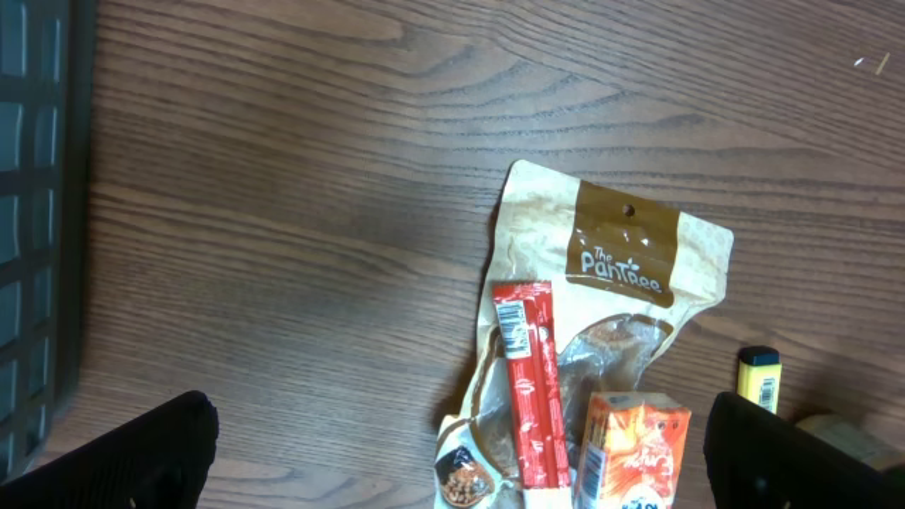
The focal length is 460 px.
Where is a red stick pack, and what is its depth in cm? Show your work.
Position in the image: (523, 301)
Edges: (511, 397), (559, 393)
Size in pixels = √((559 - 511)² + (397 - 393)²) = 48 px
True size ≈ 2.8 cm
Distance = focal length × true size / size in pixels = 460 × 2.8 / 48 = 26.8 cm
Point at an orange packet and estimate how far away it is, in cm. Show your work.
Position in the image: (637, 430)
Edges: (582, 445), (680, 460)
Size in pixels = √((680 - 582)² + (460 - 445)²) = 99 px
True size ≈ 5.4 cm
Distance = focal length × true size / size in pixels = 460 × 5.4 / 99 = 25.1 cm
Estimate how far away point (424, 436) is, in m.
0.306
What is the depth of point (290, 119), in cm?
25.1
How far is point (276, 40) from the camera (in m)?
0.242
